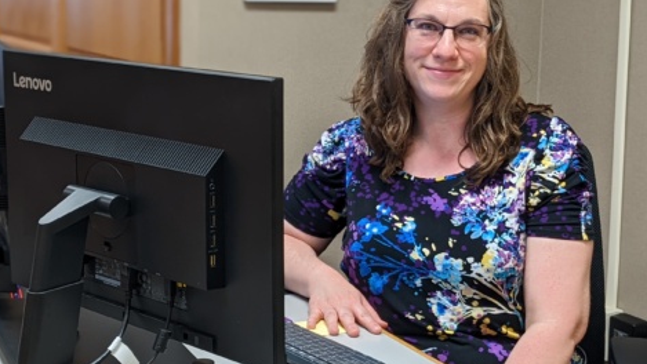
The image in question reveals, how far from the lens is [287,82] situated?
104 inches

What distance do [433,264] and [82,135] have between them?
0.80 meters

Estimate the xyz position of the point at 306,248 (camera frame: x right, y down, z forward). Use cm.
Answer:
(-3, 13, 213)

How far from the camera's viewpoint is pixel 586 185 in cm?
194

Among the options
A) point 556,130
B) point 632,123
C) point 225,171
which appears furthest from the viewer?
point 632,123

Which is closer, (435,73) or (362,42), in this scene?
(435,73)

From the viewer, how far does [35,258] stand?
1298 mm

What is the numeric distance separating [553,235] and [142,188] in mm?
866

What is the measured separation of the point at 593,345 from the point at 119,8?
5.19 ft

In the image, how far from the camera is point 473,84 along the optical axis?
2.02m

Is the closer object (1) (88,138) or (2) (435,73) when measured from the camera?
(1) (88,138)

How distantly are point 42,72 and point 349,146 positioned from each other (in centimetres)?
81

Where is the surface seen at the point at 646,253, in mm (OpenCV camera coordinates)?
(762, 167, 2546)

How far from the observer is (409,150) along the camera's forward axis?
2086 mm

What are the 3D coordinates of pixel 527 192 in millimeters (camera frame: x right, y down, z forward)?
(370, 19, 1947)

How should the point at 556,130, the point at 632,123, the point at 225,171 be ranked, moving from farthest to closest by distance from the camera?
the point at 632,123 → the point at 556,130 → the point at 225,171

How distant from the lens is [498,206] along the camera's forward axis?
1954 mm

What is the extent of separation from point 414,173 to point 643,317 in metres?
0.85

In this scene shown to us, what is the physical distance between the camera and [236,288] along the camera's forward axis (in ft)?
4.30

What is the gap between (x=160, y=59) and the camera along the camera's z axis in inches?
105

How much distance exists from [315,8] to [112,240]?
1362 millimetres

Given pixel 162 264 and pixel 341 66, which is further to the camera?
pixel 341 66

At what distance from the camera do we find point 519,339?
192 cm
